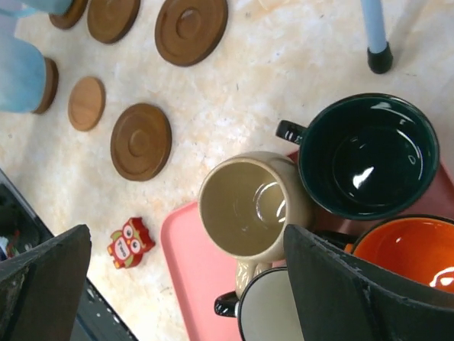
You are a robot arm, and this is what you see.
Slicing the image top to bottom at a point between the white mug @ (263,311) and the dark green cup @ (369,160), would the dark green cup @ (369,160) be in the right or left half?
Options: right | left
right
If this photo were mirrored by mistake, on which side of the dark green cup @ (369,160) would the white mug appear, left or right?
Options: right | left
right
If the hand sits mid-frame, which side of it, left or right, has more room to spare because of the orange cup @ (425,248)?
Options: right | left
left
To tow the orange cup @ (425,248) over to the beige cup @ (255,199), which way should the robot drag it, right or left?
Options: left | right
left
